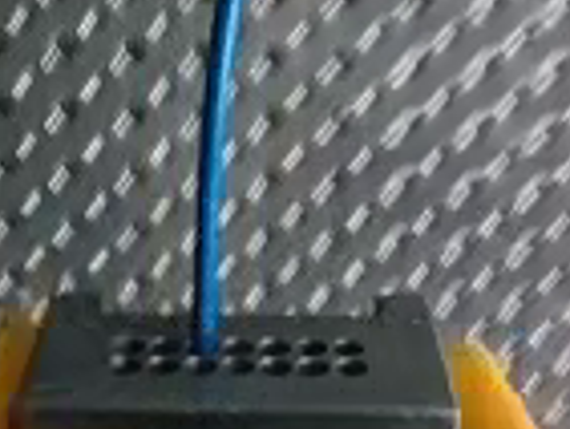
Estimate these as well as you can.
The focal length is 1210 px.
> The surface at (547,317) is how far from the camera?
39.0 centimetres.
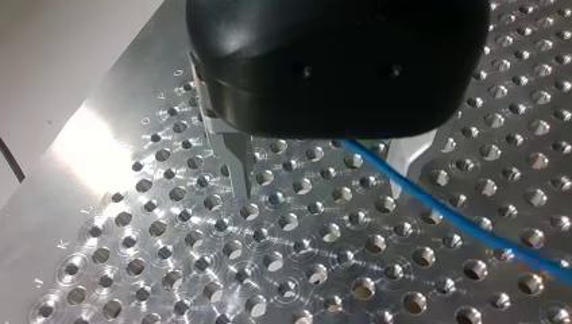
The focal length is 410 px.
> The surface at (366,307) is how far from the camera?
16.4 centimetres.
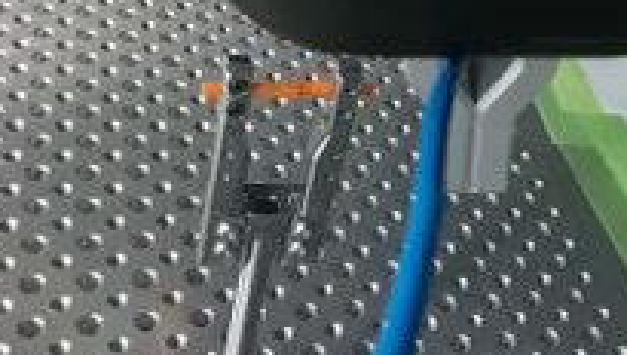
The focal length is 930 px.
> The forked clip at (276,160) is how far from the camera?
43.2 centimetres.
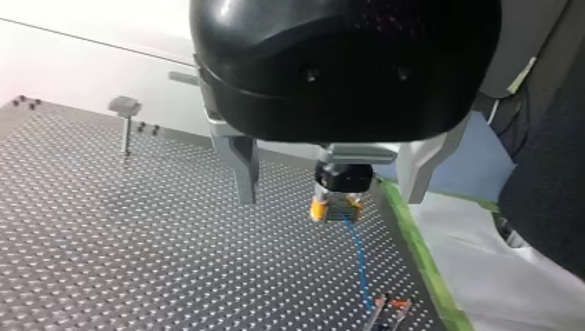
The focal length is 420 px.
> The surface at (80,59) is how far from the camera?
125.2 centimetres.
